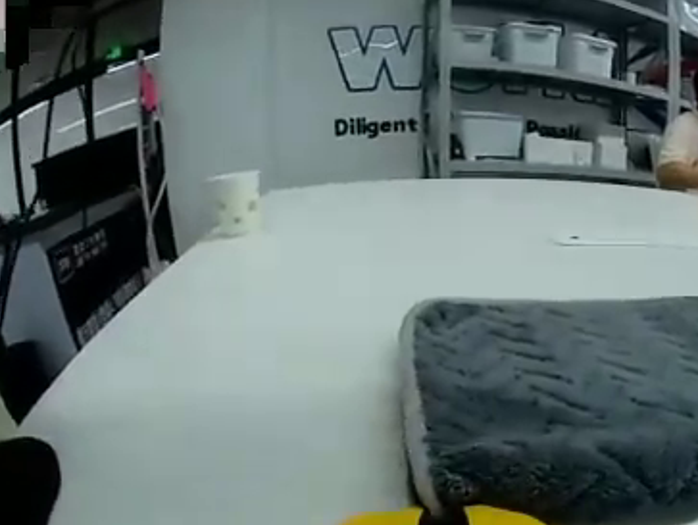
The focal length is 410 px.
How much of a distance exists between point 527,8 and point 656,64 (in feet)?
3.80

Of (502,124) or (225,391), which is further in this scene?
(502,124)

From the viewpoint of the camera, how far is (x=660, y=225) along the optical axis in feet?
1.67

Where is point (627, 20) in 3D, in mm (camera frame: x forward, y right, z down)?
(1934, 1729, -1792)

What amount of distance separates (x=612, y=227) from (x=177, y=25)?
2.75 metres

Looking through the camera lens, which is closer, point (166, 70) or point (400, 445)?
point (400, 445)

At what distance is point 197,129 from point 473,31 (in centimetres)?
173.9

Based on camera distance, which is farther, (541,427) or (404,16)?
(404,16)

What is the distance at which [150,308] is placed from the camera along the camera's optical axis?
1.120 ft

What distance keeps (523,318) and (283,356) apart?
0.14 meters

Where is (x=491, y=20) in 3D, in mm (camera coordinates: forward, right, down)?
(2318, 851, -1713)

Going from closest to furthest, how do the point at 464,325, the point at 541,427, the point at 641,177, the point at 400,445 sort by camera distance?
the point at 541,427 → the point at 400,445 → the point at 464,325 → the point at 641,177

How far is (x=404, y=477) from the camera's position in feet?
0.45

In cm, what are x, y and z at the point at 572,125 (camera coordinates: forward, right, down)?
(254.2, 155.7, -107.1)

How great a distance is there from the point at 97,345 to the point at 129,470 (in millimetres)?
170

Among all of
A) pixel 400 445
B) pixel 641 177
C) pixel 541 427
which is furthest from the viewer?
pixel 641 177

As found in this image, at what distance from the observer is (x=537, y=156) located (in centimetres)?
216.6

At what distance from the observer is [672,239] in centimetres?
43.0

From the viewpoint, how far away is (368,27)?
2.39m

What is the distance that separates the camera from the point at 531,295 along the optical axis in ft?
0.94

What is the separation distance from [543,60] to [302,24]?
1.51m

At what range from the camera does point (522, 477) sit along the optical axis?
10.4cm

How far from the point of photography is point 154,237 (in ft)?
7.96
